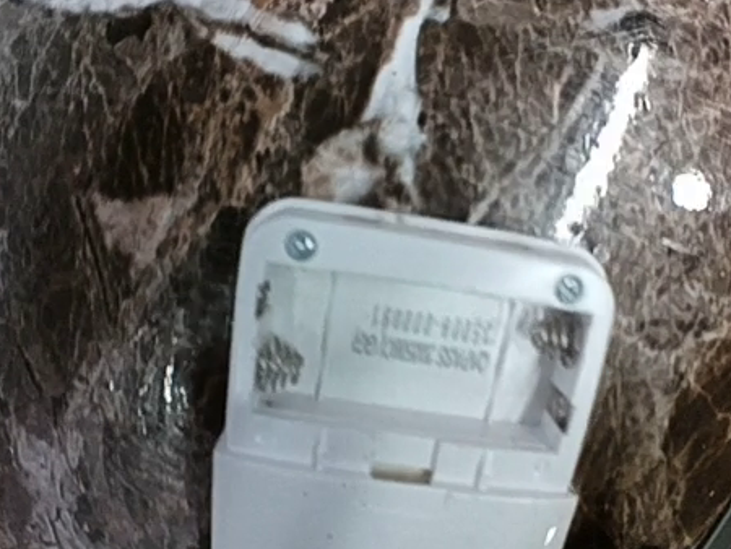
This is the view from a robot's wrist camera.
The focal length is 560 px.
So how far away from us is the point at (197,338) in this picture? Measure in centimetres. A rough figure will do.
About 9 cm
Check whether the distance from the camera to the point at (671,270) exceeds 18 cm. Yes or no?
No
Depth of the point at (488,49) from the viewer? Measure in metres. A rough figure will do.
About 0.08 m
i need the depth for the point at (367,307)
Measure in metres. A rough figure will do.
About 0.08 m
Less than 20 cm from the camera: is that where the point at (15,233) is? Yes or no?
Yes
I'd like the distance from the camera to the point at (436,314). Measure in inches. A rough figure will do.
About 3 in
